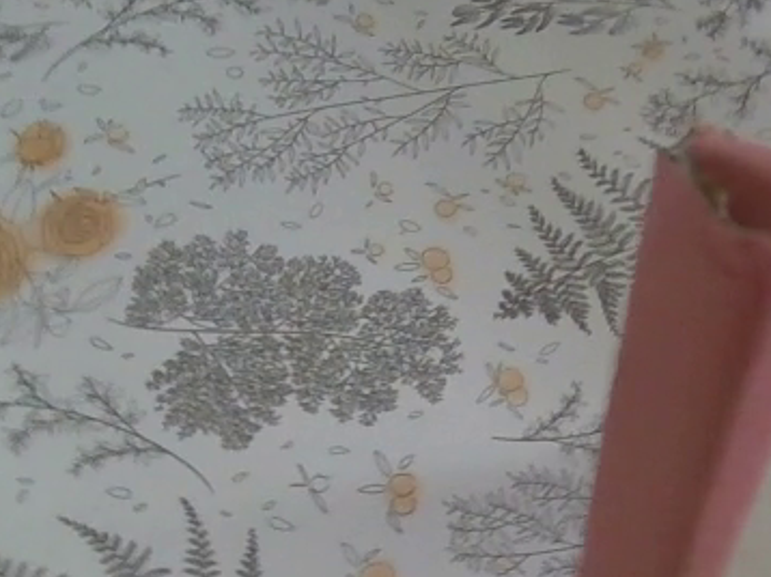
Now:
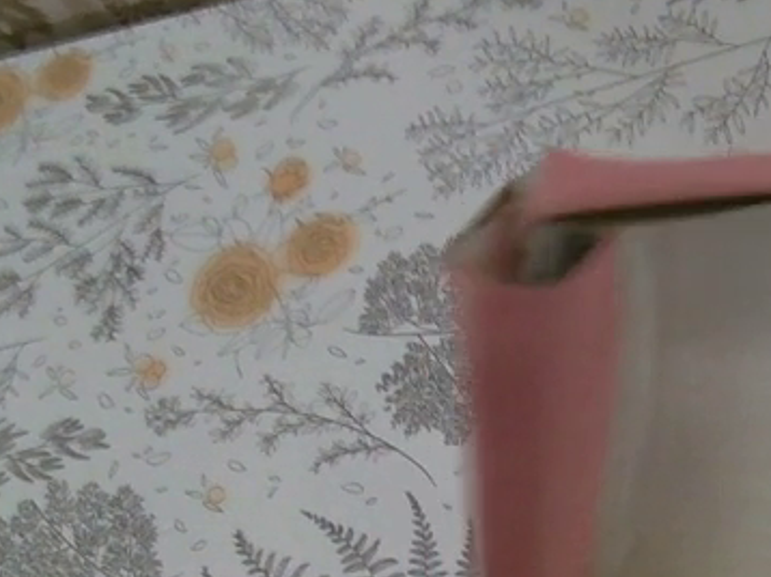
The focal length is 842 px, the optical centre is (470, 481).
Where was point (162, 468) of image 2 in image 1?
out of view
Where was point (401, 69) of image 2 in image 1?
[175, 43]
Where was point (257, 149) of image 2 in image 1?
[1, 105]
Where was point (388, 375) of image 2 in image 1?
[160, 373]
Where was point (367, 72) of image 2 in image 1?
[135, 39]
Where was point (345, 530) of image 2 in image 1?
[111, 538]
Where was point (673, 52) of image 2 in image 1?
[456, 73]
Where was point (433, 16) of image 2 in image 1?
out of view
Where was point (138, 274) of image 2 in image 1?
out of view
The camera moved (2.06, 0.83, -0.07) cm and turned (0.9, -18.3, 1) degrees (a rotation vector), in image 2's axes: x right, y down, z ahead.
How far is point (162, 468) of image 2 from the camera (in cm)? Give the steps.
Match in image 1: out of view, so can't triangulate
Depth ~ 35.4 cm
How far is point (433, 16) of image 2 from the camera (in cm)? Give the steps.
Match in image 1: out of view, so can't triangulate
Depth ~ 38.4 cm
